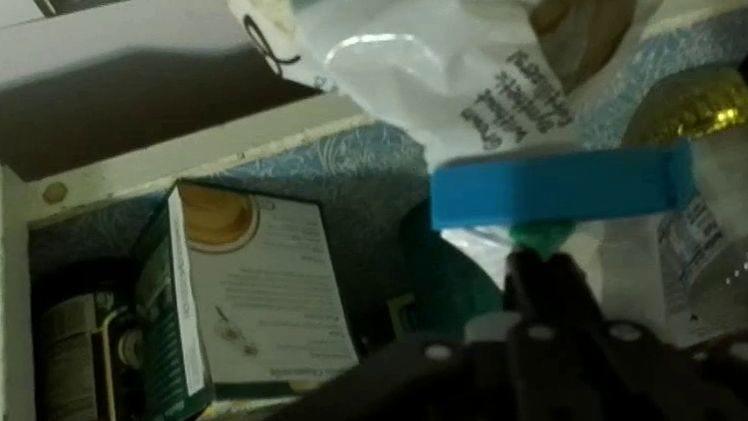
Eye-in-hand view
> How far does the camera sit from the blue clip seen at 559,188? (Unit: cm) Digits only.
15
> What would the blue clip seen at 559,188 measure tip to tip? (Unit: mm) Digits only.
54
